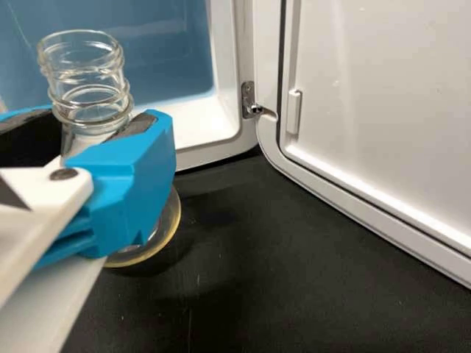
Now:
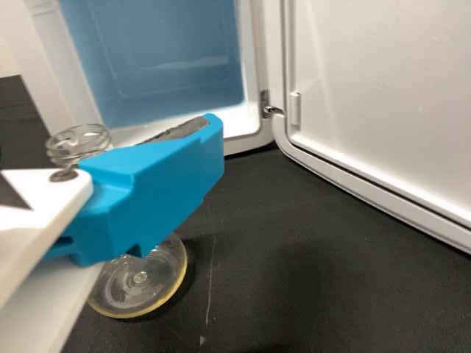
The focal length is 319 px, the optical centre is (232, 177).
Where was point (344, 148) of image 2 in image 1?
[366, 174]
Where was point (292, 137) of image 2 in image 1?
[287, 148]
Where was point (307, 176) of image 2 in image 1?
[305, 199]
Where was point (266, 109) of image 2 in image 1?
[250, 108]
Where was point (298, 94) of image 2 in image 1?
[298, 92]
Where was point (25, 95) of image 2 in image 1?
out of view
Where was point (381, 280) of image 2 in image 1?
out of view
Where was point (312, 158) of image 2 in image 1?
[313, 177]
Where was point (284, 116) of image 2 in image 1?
[276, 119]
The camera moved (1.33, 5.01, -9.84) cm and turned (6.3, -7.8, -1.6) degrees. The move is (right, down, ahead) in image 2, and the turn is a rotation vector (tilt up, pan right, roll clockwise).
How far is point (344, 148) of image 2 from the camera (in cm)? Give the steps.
Match in image 1: (366, 174)
Lens distortion: small
Without the rotation = (366, 174) rotated by (-6.3, 7.8, 1.6) degrees = (421, 215)
Parallax in x = 421 - 344 = 77 px
Pixels from centre = 421 - 232 = 189 px
Depth = (focal length * move right - pixels from centre * move ahead) / parallax = (319 * 1.33 - 189 * (-9.84)) / 77 = (424.27 - (-1859.76)) / 77 = 2284.03 / 77 = 29.7 cm
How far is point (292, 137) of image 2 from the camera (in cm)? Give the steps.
Match in image 1: (287, 148)
Lens distortion: small
Without the rotation = (287, 148) rotated by (-6.3, 7.8, 1.6) degrees = (333, 185)
Parallax in y = 185 - 137 = 48 px
Pixels from centre = 185 - 177 = 8 px
Depth = (focal length * move down - pixels from centre * move ahead) / parallax = (319 * 5.01 - 8 * (-9.84)) / 48 = (1598.19 - (-78.72)) / 48 = 1676.91 / 48 = 34.9 cm
